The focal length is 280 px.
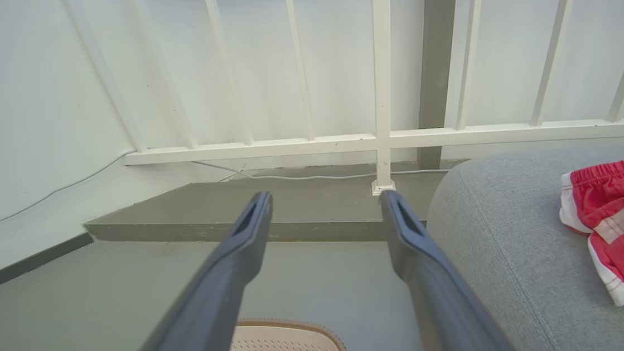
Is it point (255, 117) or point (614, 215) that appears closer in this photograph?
point (614, 215)

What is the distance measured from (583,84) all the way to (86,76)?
58.77 inches

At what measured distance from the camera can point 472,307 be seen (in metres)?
0.062

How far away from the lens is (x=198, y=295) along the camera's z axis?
66 millimetres

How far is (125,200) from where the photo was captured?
0.971 m

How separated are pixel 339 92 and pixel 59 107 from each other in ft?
2.788

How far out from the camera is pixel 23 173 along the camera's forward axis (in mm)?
765

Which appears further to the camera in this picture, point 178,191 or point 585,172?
point 178,191

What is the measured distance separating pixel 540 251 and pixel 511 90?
0.794 m

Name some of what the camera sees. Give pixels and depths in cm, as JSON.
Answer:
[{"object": "white railing", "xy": [383, 138], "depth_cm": 74.6}]

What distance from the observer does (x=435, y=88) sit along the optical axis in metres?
0.837

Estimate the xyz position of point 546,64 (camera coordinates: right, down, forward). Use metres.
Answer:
(0.553, -0.262, 0.613)

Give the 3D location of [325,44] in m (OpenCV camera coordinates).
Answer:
(0.046, -0.425, 0.887)

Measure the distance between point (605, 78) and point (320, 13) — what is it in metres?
0.892

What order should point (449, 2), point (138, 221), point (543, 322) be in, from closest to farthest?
point (543, 322) < point (449, 2) < point (138, 221)

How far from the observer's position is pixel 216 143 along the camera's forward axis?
3.648 feet

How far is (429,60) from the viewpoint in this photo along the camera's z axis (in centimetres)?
80.1

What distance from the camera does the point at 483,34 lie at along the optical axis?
78.8 centimetres
